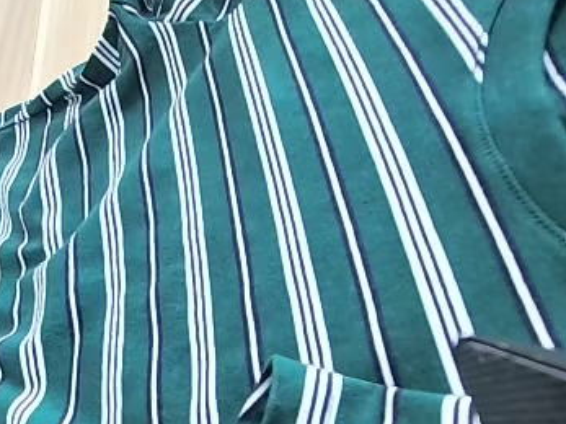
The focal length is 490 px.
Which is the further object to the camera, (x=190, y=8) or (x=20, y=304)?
(x=190, y=8)

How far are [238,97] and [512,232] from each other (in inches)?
4.68

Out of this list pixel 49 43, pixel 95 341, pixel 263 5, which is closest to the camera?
pixel 95 341

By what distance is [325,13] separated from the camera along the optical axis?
0.224m

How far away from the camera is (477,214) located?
149mm

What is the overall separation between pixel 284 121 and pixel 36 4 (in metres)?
0.260

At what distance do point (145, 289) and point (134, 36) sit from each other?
5.76 inches

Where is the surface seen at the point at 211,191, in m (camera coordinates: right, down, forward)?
(-0.028, -0.008, 0.190)

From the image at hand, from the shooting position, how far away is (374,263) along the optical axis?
15.0 centimetres

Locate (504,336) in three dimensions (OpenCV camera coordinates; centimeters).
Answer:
(5.4, 3.1, 12.7)

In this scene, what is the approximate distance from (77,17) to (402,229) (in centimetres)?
26.6

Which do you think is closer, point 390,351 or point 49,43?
point 390,351

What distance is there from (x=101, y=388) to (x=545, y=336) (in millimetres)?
131

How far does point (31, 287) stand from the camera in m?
0.194

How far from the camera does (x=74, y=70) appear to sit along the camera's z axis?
0.269 meters

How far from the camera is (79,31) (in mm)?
309

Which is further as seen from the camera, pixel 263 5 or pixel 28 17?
pixel 28 17

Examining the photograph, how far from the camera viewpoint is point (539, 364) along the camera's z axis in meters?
0.072

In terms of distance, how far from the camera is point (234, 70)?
224mm

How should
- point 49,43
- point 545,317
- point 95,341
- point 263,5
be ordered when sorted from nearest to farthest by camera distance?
point 545,317 → point 95,341 → point 263,5 → point 49,43

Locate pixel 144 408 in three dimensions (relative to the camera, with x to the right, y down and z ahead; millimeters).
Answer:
(-44, 63, 147)

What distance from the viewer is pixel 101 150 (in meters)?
0.233

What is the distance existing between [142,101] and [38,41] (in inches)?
5.24
